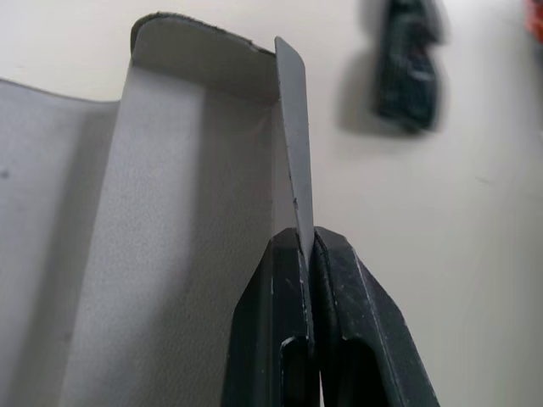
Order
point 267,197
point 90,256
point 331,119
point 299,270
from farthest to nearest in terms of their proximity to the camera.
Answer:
point 331,119, point 267,197, point 90,256, point 299,270

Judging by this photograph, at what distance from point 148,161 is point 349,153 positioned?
0.096 meters

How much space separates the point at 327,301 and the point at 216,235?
0.054 meters

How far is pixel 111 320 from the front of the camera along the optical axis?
88 mm

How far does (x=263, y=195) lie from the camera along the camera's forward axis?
0.121 meters

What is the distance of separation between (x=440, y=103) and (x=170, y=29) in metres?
0.158

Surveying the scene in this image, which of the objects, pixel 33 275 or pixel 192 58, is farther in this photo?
pixel 192 58

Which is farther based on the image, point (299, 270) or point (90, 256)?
point (90, 256)

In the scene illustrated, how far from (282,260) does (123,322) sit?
49 mm

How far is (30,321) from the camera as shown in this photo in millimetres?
90

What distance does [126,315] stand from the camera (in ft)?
0.294

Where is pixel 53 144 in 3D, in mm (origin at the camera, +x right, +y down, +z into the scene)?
(-78, -22, 116)

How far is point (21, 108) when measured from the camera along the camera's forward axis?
12.1 cm

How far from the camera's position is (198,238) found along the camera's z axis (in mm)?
106

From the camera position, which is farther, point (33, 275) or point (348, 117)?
point (348, 117)

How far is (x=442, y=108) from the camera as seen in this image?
7.78 inches

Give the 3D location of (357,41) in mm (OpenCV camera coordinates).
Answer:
(50, -98, 197)

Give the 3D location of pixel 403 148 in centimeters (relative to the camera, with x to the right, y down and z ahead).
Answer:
(7.0, -3.0, 17.8)

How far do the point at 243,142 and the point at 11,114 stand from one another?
85 millimetres

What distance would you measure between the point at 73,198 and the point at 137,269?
0.118ft

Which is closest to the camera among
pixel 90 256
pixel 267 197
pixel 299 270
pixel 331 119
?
pixel 299 270

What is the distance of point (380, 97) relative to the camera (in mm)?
183

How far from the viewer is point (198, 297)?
0.319 ft
